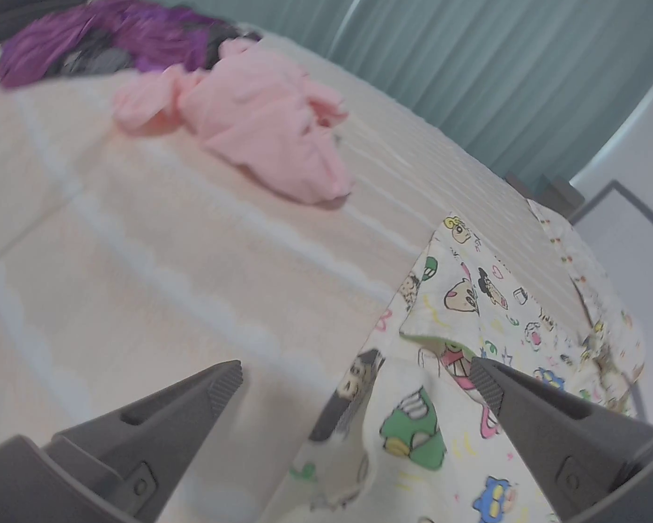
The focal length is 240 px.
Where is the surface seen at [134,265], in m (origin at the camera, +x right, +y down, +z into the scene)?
(-0.108, 0.004, 0.119)

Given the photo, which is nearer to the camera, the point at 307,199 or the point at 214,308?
the point at 214,308

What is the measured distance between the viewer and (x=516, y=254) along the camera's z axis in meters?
0.392

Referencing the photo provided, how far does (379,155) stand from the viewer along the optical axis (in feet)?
1.183

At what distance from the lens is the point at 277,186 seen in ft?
0.634

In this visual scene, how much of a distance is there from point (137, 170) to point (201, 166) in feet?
0.167

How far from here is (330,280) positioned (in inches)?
6.68

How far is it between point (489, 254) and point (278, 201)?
0.296 m

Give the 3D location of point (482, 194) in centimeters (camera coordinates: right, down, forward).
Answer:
(40.4, -17.2, 53.9)

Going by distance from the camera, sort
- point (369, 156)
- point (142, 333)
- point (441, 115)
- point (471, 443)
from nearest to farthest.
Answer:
point (142, 333) → point (471, 443) → point (369, 156) → point (441, 115)

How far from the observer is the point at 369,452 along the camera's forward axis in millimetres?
106

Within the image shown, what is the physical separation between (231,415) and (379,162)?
1.147 feet

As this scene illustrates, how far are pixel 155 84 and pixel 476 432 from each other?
381 mm

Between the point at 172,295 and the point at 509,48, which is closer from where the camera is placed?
the point at 172,295

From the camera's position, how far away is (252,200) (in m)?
0.185

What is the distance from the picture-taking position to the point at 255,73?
0.175 meters

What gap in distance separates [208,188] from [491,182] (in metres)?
0.929

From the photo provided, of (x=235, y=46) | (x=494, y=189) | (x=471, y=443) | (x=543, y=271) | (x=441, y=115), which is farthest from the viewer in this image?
(x=441, y=115)

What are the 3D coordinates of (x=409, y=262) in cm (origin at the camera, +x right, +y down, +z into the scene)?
(7.7, 0.2, 21.8)

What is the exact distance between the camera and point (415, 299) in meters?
0.186

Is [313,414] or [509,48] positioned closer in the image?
[313,414]

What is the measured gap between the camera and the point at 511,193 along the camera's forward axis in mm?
822

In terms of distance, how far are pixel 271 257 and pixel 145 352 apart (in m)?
0.092
